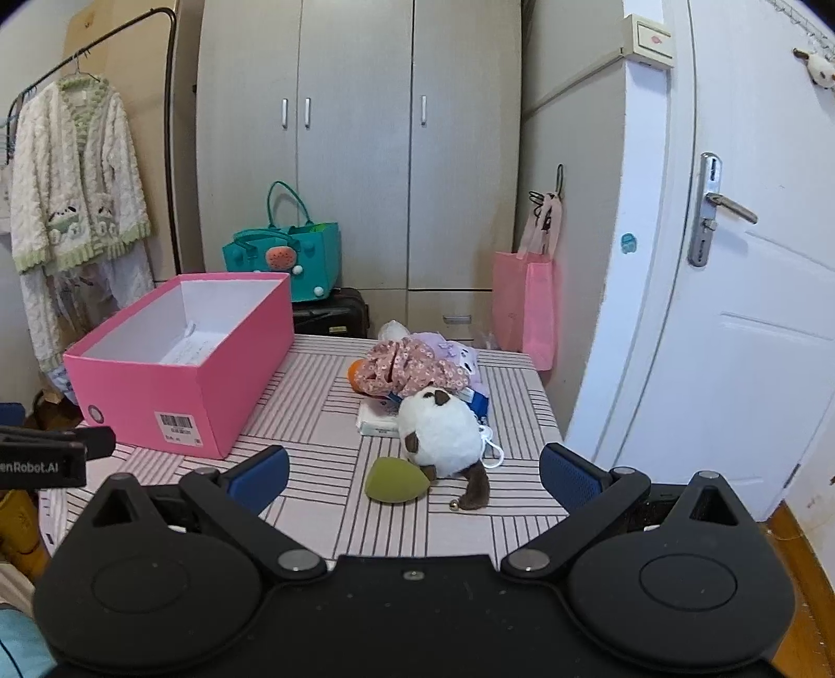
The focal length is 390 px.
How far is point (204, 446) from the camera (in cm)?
34.2
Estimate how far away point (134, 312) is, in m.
0.437
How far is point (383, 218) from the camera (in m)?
1.181
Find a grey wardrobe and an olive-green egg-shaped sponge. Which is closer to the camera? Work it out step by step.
Grey wardrobe: pixel (381, 107), depth ~ 100.8 cm
Olive-green egg-shaped sponge: pixel (395, 481), depth ~ 32.2 cm
Depths: 32.2 < 100.8
Closer to the camera: olive-green egg-shaped sponge
